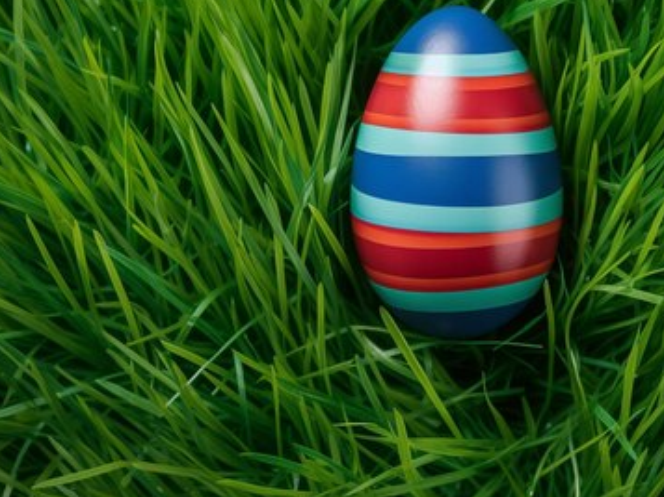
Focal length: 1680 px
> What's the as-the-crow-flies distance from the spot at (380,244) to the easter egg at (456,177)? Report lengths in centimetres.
approx 2.0 centimetres
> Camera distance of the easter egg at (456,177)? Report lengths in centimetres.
Estimated at 31.4 centimetres.
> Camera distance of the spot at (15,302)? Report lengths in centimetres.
33.3 centimetres from the camera.
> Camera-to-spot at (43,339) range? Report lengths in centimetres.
Around 33.3 centimetres.
